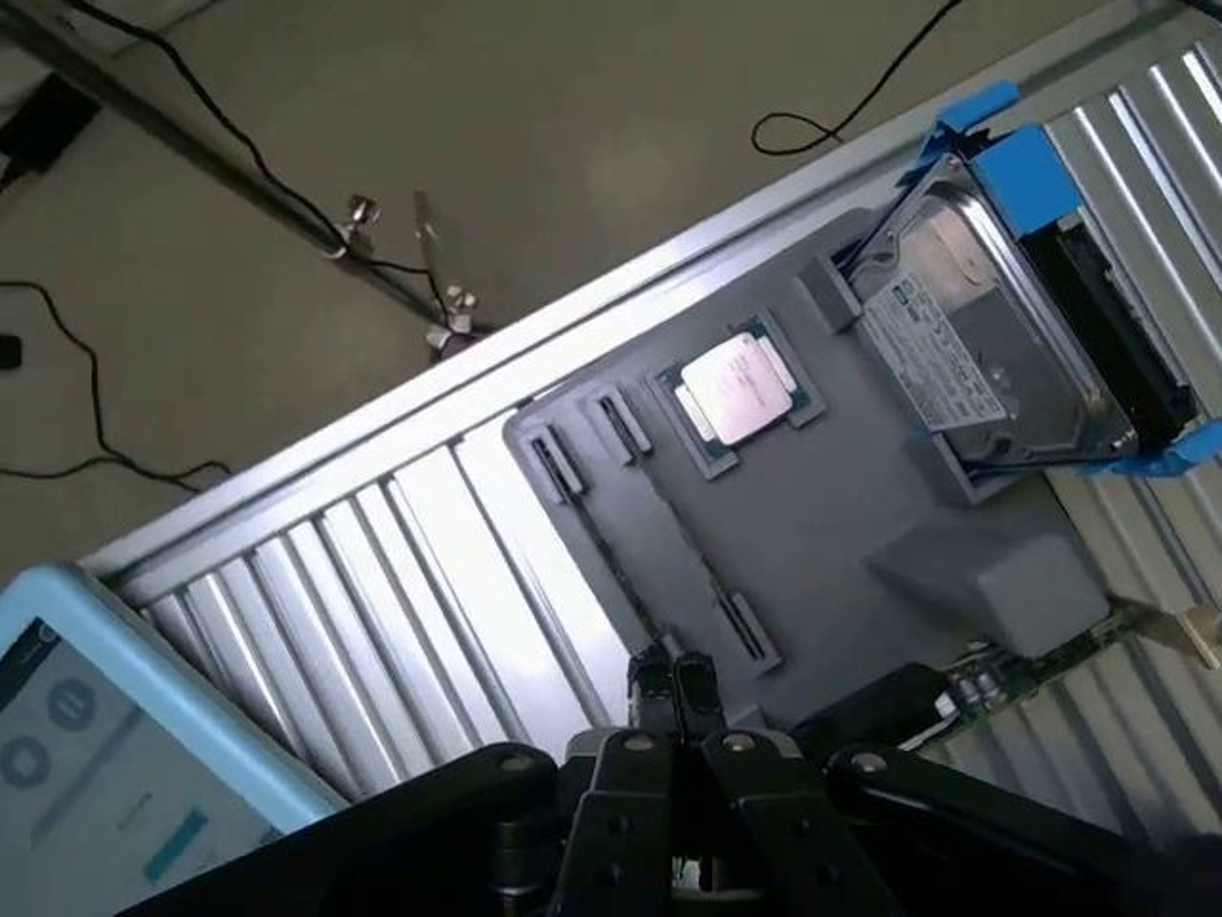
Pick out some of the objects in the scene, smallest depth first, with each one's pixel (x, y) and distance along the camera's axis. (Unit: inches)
1. silver hard drive: [955, 310]; 9.7 in
2. light blue tablet: [126, 778]; 13.2 in
3. gray plastic tray: [755, 556]; 13.8 in

